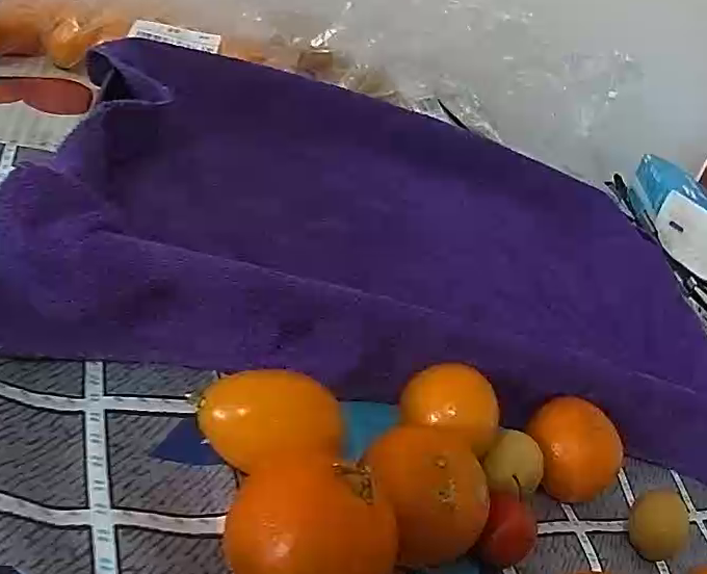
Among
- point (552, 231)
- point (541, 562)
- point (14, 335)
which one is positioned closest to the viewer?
point (14, 335)

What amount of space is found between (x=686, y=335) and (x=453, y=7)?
28.6 cm

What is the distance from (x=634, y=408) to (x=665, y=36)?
19.93 inches

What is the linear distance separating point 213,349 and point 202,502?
0.051 metres

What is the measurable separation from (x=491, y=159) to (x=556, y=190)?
0.176 feet

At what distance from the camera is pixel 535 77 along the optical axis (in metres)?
0.485

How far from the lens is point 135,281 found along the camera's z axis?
0.569ft

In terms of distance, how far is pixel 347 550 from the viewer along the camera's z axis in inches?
5.23

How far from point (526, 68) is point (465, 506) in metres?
0.408

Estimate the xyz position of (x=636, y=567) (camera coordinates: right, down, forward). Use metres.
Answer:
(0.113, 0.098, 0.212)

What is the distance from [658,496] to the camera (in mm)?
220

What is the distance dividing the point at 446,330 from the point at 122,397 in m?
0.105

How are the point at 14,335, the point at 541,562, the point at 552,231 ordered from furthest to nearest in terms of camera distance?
the point at 552,231, the point at 541,562, the point at 14,335

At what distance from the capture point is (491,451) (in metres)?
0.203

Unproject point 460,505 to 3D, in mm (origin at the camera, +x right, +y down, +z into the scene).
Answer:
(30, 57, 163)

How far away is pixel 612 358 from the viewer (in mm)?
314

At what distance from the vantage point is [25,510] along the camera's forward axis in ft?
0.436

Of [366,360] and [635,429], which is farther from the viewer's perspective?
[635,429]

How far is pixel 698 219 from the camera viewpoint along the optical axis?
0.518 m

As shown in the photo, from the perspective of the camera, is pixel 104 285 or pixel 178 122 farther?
pixel 178 122

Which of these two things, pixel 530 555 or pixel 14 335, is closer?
pixel 14 335

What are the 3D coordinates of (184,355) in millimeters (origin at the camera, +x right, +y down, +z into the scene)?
(-52, 21, 192)

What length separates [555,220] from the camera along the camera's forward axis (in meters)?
0.418
